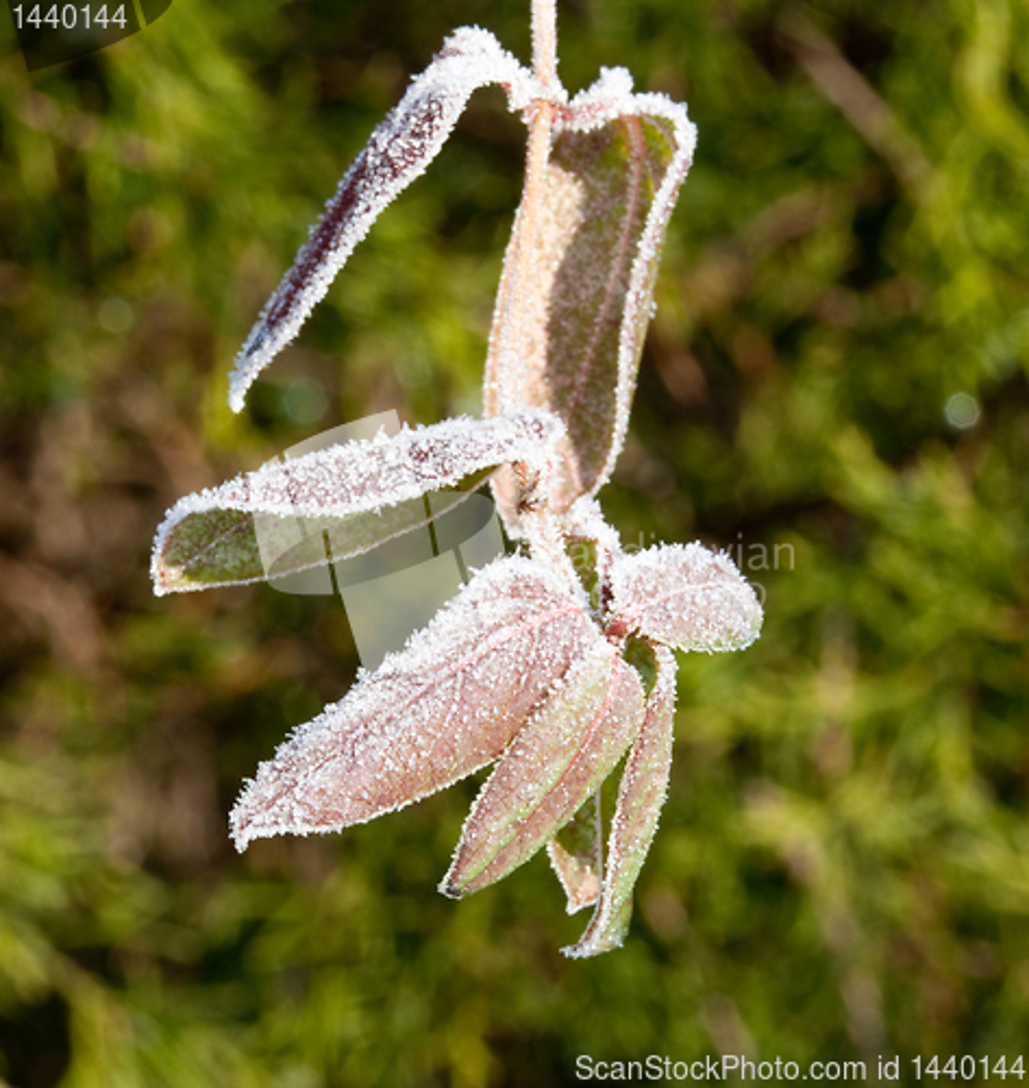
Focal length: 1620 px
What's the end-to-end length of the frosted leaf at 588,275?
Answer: Estimated 5.2 centimetres.
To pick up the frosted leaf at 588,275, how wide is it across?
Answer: 1.6 centimetres wide.
